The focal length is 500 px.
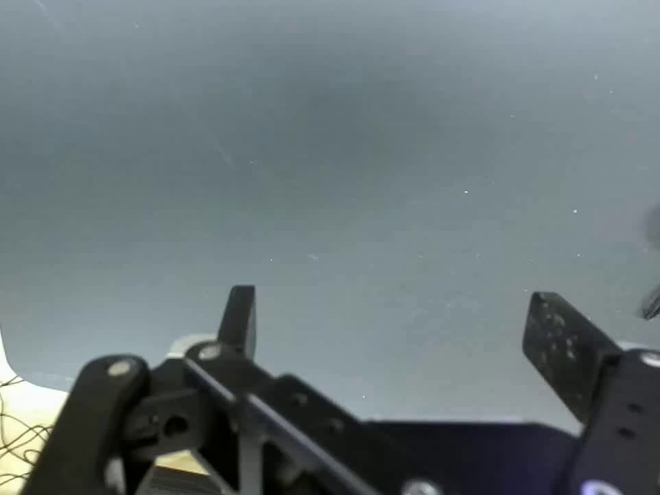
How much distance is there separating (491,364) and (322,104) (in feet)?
1.433

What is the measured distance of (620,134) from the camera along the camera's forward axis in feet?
1.752

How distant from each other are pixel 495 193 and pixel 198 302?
1.345ft

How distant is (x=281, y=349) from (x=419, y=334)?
0.653ft

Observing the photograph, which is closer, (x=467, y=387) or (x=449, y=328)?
(x=449, y=328)

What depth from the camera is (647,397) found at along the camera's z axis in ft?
0.325

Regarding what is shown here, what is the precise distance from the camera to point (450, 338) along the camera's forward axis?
27.64 inches

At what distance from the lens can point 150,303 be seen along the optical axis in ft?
2.304

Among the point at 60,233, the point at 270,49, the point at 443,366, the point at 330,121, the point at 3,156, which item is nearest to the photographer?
the point at 270,49

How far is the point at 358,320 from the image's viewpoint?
0.693 meters

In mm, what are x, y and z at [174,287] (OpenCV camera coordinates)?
(-215, 56, 683)

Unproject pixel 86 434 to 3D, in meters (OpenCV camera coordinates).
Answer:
(-0.042, 0.033, 0.085)

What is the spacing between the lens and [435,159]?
559mm

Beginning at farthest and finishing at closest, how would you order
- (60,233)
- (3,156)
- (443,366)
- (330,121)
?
(443,366), (60,233), (3,156), (330,121)

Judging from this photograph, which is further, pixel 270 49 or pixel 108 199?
pixel 108 199

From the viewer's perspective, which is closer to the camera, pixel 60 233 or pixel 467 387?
pixel 60 233

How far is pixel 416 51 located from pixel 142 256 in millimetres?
421

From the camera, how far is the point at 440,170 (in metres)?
0.566

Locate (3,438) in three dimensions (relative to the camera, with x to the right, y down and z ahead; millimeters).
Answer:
(-1257, 735, 1866)

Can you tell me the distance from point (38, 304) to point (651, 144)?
0.801 meters

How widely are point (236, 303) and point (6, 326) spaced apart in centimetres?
78.1

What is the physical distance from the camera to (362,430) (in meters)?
0.085

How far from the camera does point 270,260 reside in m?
0.646
